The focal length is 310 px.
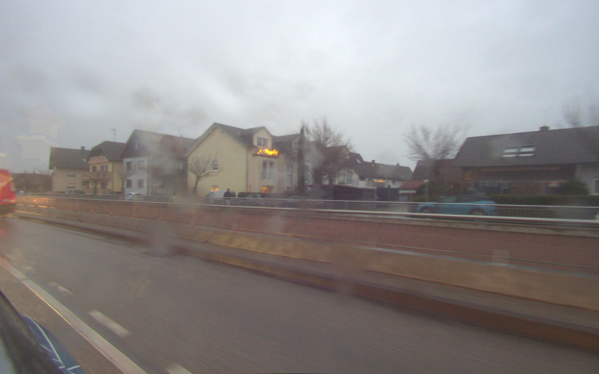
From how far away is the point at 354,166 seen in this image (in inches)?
705

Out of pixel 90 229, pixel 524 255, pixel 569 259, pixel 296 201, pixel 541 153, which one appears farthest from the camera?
pixel 541 153

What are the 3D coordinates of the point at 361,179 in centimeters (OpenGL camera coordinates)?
(1301, 128, -6118)

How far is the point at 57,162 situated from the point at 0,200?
68705mm

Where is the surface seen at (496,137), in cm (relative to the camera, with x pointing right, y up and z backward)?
(2172, 509, -3356)

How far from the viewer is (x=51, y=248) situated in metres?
8.61

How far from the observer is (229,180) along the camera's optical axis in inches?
1393

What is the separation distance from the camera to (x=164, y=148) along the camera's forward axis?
154 ft

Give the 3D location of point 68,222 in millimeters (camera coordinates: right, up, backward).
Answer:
(-10515, -1675, -14484)

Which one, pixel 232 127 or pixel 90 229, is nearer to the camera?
pixel 90 229

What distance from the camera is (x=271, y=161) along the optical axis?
1414 inches

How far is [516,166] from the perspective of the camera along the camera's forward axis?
27.9m

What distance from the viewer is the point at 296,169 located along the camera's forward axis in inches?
1513

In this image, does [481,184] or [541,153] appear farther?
[481,184]

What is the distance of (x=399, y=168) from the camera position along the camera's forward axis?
248ft

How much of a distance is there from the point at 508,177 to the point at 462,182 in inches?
199

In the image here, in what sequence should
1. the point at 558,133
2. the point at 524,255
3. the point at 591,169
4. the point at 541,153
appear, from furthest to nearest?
1. the point at 558,133
2. the point at 541,153
3. the point at 591,169
4. the point at 524,255

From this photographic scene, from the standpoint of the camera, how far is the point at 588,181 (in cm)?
2507

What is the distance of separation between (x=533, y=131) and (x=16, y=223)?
4215cm

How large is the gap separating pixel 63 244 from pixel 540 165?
33.1 m

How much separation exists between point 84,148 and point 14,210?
240 feet

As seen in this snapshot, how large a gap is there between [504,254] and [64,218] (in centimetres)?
1977

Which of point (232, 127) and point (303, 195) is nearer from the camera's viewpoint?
point (303, 195)
